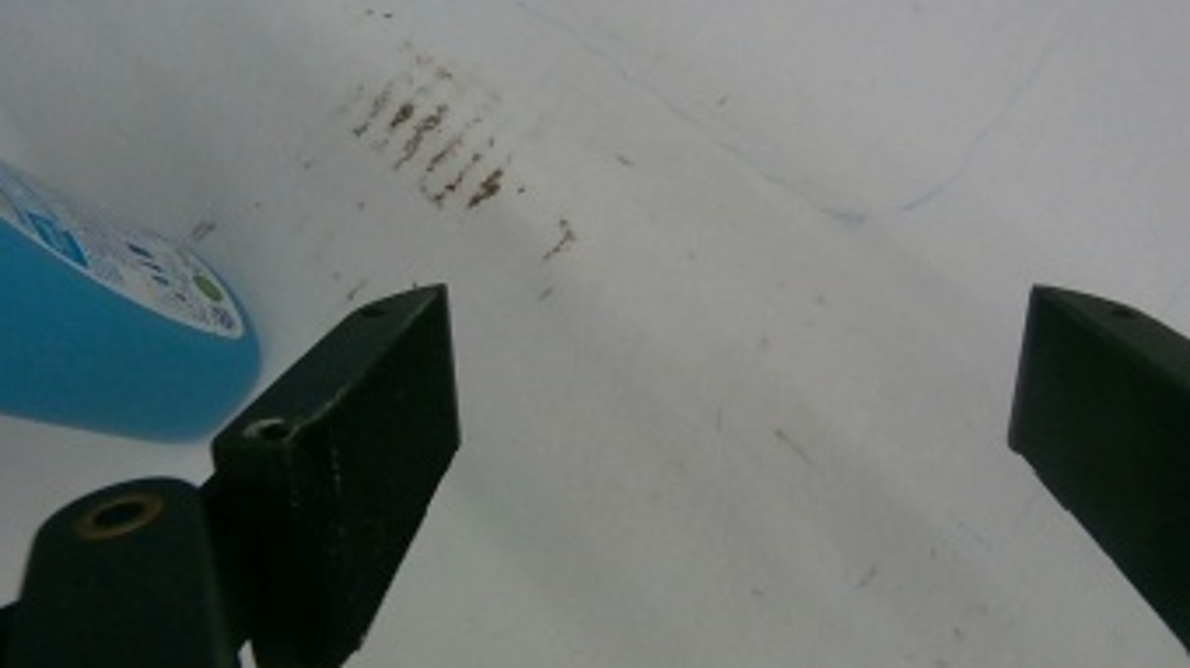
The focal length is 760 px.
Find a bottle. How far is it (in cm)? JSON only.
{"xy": [85, 323], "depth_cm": 17.8}
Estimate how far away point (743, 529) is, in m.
0.212
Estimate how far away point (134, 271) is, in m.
0.200
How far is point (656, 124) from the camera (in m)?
0.256
